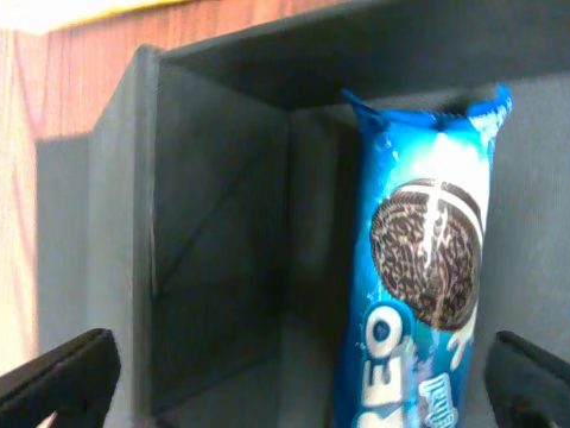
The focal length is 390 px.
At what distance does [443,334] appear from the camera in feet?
0.391

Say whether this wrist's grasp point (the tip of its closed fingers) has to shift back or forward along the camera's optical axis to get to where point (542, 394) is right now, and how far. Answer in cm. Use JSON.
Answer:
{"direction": "back", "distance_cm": 2.4}

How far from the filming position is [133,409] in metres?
0.130

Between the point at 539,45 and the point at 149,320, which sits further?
the point at 149,320

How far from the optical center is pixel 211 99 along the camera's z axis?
0.147 m

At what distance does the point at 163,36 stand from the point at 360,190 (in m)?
0.182

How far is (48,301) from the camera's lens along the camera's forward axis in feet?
1.038

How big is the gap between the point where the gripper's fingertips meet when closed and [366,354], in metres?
0.044

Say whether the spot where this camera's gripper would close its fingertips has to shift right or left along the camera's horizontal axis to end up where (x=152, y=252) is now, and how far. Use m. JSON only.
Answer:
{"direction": "left", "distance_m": 0.046}

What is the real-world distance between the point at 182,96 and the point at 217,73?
1.5 centimetres

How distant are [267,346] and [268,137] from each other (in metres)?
0.097

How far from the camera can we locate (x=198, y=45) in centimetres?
12.2

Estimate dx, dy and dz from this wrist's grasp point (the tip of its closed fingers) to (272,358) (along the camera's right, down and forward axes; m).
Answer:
(-0.008, 0.036, 0.090)

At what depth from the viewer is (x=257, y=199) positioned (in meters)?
0.172

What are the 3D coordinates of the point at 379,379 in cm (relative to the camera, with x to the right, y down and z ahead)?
(3.1, 5.5, 12.5)

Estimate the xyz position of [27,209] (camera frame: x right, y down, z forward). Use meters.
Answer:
(-0.222, -0.004, 0.338)

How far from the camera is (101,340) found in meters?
0.090

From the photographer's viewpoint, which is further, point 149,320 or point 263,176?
point 263,176

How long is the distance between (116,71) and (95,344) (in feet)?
0.764

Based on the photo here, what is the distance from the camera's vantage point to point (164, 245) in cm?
13.3

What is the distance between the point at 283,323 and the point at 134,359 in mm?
78

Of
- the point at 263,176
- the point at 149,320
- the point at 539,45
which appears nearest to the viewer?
the point at 539,45

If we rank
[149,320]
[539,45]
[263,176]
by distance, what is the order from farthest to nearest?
1. [263,176]
2. [149,320]
3. [539,45]

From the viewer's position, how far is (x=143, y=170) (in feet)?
0.423

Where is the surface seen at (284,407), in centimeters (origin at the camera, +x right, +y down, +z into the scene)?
(0.0, 9.6, 19.1)

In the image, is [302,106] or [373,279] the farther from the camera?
[302,106]

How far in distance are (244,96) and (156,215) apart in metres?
0.064
